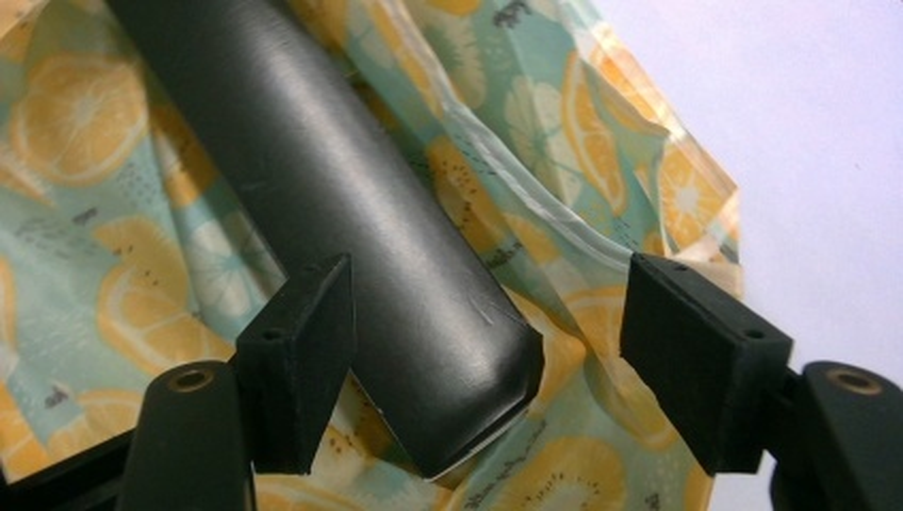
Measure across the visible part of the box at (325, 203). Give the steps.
True size ~ 4.8 cm
Edge pixels: (268, 242), (399, 155)
Size in pixels = sqrt((399 - 268)**2 + (242 - 155)**2) = 157 px
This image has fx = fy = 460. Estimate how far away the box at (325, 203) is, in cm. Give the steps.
Depth = focal length * true size / size in pixels = 460 * 4.8 / 157 = 14.1 cm
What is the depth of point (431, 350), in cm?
13.0
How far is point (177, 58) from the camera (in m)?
0.15
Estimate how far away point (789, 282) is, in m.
0.21
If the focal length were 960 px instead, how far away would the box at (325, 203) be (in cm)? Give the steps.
Depth = focal length * true size / size in pixels = 960 * 4.8 / 157 = 29.4 cm
